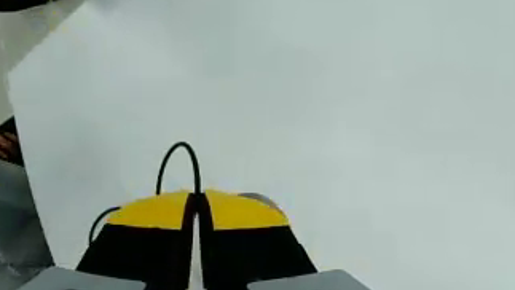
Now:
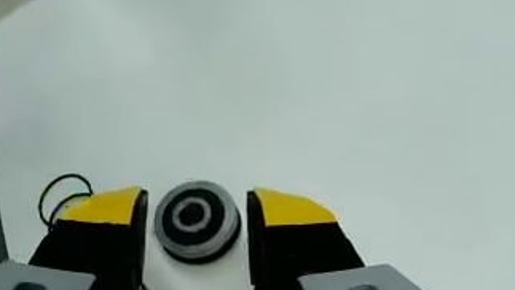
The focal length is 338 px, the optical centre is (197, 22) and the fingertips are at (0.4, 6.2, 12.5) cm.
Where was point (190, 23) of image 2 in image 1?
[203, 33]
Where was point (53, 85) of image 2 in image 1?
[81, 119]
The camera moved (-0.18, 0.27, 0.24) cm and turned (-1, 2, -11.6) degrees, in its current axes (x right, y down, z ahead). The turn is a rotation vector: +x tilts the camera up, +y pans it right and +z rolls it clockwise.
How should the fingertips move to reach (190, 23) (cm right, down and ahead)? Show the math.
In image 1: (203, 33)
Lens distortion: small
With the camera's turn undone = (203, 33) rotated by (1, -2, 11.6) degrees = (190, 27)
Parallax in y = 27 - 23 = 4 px, too small to triangulate
Depth ≈ 31.2 cm
Right of the camera = (x - centre x) · depth / focal length = (190 - 197) · 31.2 / 338 = -0.6 cm
Down from the camera = (y - centre y) · depth / focal length = (23 - 22) · 31.2 / 338 = 0.1 cm
Offset = (right, down, depth) - fingertips = (-0.6, 0.1, 31.2) - (0.4, 6.2, 12.5) = (-1.0, -6.1, 18.7) cm
Would closing now pinch that exact spot? no
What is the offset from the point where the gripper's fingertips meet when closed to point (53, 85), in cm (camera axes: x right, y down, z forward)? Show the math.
In image 1: (81, 119)
Lens distortion: too large to triangulate
Depth ≈ 29.8 cm
Right of the camera ≈ -13.8 cm
Down from the camera ≈ 6.0 cm
Offset = (right, down, depth) - fingertips = (-13.8, 6.0, 29.8) - (0.4, 6.2, 12.5) = (-14.2, -0.2, 17.3) cm
Would closing now pinch that exact spot? no
